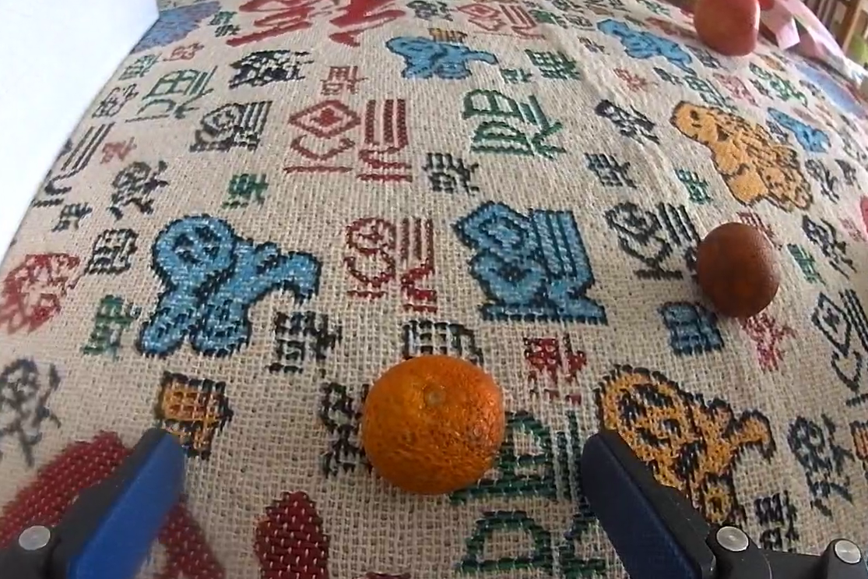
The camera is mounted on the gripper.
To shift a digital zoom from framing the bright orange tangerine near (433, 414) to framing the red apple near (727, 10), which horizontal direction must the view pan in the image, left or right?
right

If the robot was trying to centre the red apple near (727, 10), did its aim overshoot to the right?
no

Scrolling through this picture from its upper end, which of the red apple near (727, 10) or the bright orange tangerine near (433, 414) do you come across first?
the red apple

